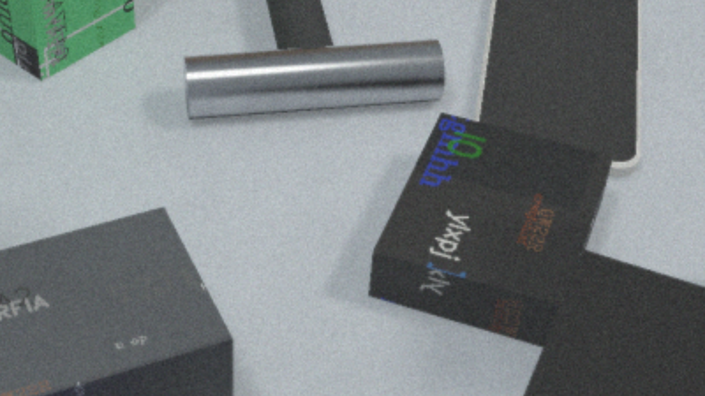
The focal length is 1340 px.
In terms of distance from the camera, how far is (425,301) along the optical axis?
19.71 inches

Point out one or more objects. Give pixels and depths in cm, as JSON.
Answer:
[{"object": "box", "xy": [490, 227], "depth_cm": 50.5}, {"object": "phone", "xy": [566, 58], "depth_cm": 61.3}]

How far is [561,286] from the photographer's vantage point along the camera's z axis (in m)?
0.484

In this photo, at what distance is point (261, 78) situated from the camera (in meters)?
0.568

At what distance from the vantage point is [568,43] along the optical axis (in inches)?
24.49

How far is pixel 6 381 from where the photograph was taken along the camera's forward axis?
0.411 meters

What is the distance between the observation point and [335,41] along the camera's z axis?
62.8 cm

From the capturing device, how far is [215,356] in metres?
0.432

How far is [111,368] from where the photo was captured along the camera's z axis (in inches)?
16.41
